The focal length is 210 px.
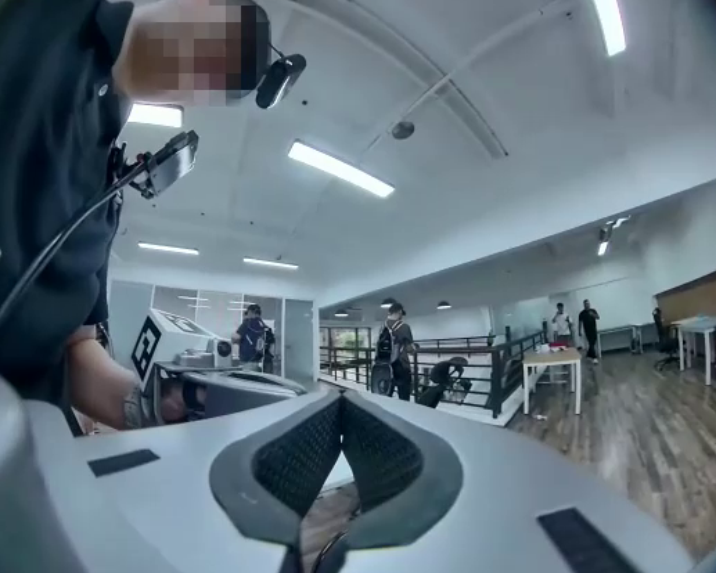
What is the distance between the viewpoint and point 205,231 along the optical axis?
13.349 feet

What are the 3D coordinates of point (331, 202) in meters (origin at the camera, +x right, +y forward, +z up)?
(-0.466, 3.641, 1.530)

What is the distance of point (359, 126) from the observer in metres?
2.201

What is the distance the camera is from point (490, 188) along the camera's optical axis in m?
2.446

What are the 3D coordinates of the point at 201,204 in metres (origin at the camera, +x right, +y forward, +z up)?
(-2.919, 3.188, 1.573)

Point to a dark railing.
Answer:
(506, 357)

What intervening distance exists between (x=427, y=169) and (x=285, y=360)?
5232 millimetres

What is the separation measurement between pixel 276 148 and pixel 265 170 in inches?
19.41

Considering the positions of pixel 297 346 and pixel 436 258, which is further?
pixel 297 346

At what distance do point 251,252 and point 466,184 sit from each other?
491.4cm

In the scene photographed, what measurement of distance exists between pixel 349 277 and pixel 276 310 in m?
2.128

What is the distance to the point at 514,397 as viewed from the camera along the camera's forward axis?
266.8 cm

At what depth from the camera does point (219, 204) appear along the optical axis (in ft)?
10.822

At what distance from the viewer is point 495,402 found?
2194mm

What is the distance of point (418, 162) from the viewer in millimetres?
2662

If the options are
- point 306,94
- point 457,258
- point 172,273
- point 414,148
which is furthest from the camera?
point 172,273

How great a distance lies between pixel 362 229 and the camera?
4.560m

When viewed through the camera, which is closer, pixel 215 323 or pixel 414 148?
pixel 414 148
